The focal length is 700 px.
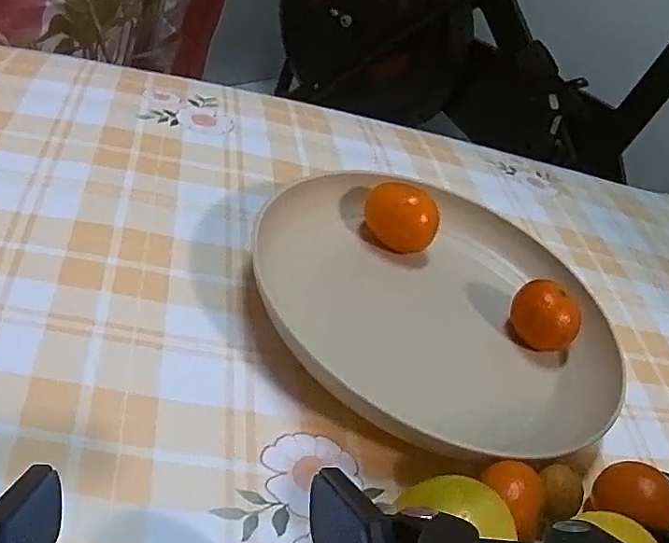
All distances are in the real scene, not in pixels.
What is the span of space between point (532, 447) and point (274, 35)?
1563mm

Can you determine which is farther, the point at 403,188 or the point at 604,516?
the point at 403,188

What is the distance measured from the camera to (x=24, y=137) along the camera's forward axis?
0.365 meters

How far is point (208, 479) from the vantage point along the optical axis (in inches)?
9.18

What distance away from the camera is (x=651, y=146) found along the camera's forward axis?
140.4 centimetres

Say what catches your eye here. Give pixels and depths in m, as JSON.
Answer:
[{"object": "beige plate", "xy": [319, 301], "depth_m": 0.322}]

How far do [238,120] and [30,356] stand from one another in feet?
0.843

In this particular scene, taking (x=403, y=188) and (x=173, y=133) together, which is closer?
(x=403, y=188)

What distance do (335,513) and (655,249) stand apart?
19.18 inches

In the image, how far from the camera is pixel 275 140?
17.77 inches

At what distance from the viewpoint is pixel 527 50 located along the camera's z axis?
1077 mm

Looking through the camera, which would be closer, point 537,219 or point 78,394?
point 78,394

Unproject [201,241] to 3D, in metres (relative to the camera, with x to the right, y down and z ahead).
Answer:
(-0.065, -0.015, 0.339)

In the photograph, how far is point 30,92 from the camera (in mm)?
410

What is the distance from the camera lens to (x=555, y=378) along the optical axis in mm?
340

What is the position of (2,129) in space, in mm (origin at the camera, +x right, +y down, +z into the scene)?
(-188, -86, 366)

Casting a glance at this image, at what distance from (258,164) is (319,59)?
1.169 m

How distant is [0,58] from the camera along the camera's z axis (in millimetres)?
440
